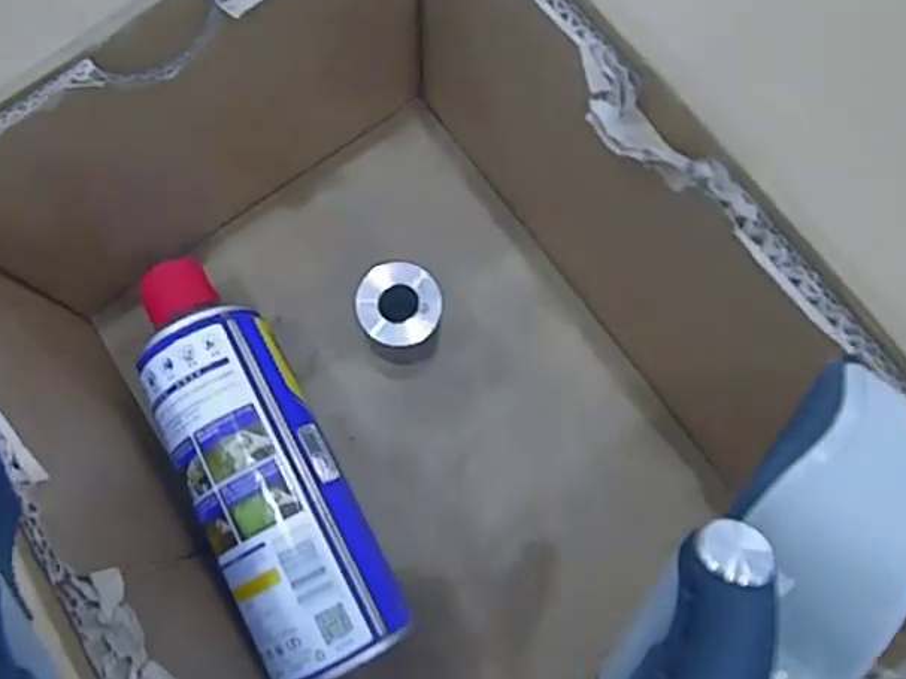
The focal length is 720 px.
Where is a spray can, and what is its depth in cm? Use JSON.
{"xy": [297, 552], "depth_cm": 28.0}
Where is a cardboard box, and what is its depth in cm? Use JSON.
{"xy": [723, 66], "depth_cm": 20.8}
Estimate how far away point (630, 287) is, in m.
0.300
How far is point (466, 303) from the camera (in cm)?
36.3
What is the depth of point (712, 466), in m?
0.330
